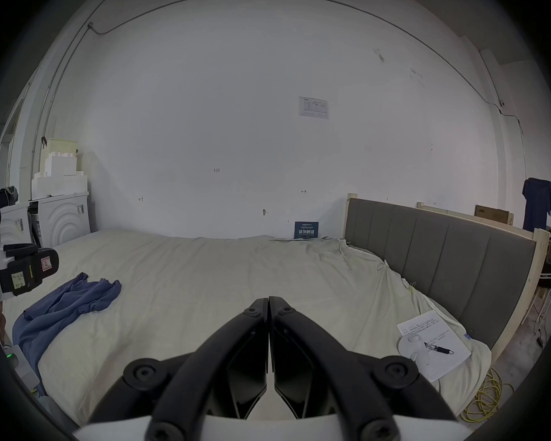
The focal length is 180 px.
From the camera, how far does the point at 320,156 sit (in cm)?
119.7

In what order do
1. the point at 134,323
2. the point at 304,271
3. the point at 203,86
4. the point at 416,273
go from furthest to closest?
the point at 203,86 → the point at 304,271 → the point at 416,273 → the point at 134,323

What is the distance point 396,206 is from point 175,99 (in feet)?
5.252

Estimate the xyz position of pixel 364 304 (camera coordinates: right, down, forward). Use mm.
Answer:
(279, 262, 469)

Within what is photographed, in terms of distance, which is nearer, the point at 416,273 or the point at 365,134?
the point at 416,273

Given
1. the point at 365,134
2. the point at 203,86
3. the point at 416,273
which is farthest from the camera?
the point at 365,134

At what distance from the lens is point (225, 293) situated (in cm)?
53.4

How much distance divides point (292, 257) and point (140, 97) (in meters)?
1.728

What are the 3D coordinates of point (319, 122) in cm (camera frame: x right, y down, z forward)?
(32.7, -71.3, 115.1)

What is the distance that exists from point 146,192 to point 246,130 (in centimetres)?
89.1

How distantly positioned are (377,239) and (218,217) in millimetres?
1007

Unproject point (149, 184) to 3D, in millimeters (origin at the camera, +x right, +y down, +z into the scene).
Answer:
(-963, -281, 1120)

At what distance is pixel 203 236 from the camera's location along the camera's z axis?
1223mm

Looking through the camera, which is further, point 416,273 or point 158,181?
point 158,181

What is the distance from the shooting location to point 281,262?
0.805 metres

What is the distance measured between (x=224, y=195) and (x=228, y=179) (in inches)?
4.49

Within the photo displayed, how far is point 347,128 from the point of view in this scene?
1.170 metres

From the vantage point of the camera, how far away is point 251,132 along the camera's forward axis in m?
1.129

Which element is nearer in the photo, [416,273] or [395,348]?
[395,348]

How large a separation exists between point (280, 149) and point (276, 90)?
1.553 feet

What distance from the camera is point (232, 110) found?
1.085m

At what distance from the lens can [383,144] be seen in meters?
1.210

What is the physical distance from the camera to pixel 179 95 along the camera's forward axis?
1.012 metres
